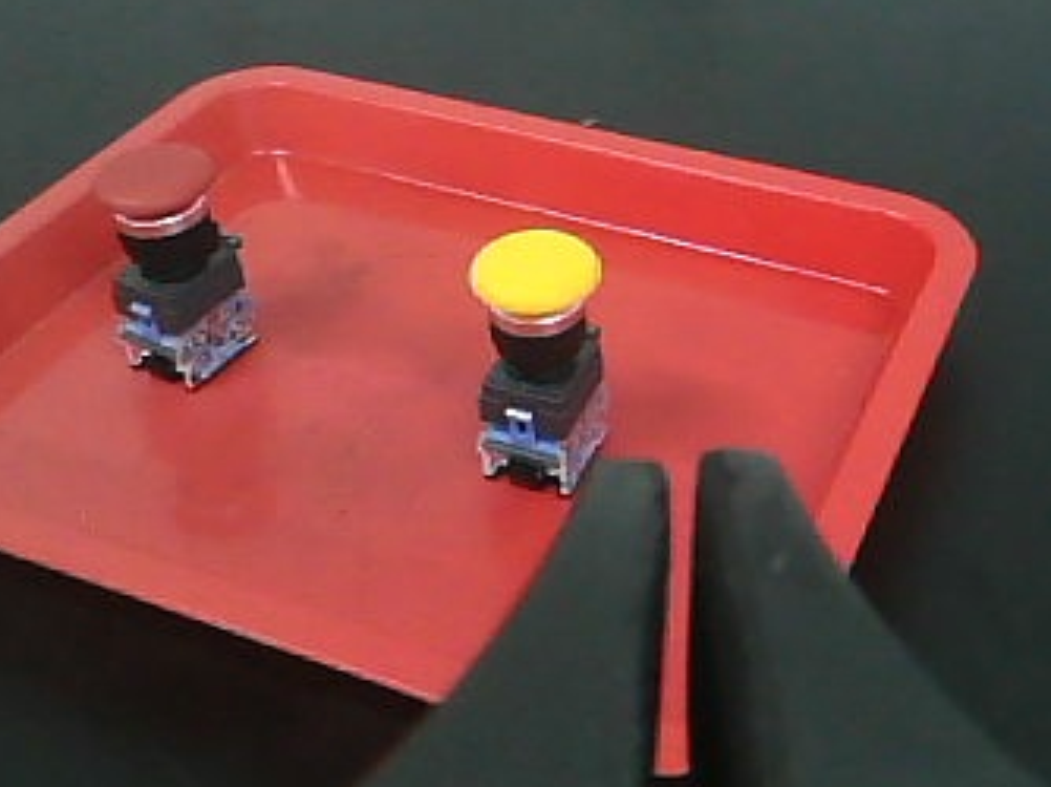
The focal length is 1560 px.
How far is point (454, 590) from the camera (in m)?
0.450
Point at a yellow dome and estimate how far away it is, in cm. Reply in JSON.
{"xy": [536, 272], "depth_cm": 45.3}
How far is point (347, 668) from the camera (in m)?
0.396
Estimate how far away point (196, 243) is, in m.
0.504
